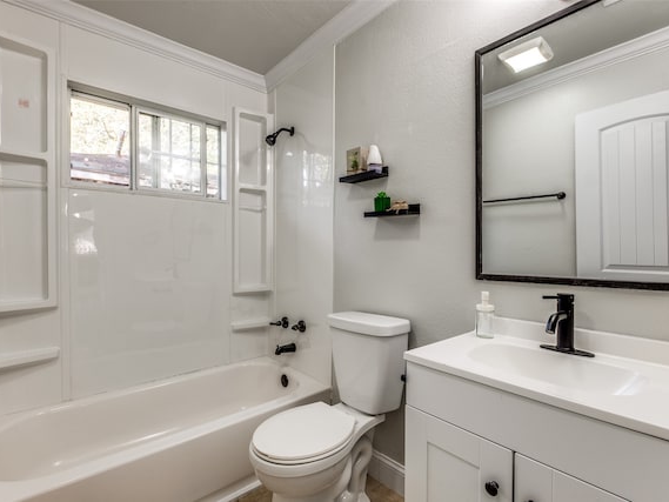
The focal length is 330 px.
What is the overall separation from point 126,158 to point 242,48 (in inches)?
41.0

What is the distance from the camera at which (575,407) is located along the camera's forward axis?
0.71 metres

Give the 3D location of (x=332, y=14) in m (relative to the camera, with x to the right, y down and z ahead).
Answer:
(-0.01, -1.35, 1.87)

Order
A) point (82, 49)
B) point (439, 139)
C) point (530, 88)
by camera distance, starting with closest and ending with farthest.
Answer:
point (530, 88) → point (439, 139) → point (82, 49)

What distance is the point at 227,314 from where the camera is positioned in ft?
7.82

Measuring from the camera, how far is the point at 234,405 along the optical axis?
89.3 inches

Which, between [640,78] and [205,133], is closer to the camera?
[640,78]

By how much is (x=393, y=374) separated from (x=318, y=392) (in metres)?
0.62

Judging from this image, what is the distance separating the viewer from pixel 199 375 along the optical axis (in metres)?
2.17

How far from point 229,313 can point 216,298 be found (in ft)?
0.51

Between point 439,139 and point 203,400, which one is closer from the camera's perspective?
point 439,139

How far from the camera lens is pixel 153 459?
136cm

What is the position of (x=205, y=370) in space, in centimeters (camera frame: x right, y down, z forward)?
(-89, 82, 225)

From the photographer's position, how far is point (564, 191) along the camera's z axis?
1145 mm

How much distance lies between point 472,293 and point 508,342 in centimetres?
25

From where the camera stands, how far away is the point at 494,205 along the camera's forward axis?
4.29 feet

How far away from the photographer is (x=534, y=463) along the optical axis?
78 cm

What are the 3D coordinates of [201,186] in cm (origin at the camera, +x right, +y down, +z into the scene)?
(-96, -47, 236)

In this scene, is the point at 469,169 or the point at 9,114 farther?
the point at 9,114

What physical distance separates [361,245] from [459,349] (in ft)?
2.82

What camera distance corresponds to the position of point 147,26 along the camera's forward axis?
6.43 feet

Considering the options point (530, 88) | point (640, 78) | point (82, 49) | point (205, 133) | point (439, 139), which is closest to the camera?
point (640, 78)

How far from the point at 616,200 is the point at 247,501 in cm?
197
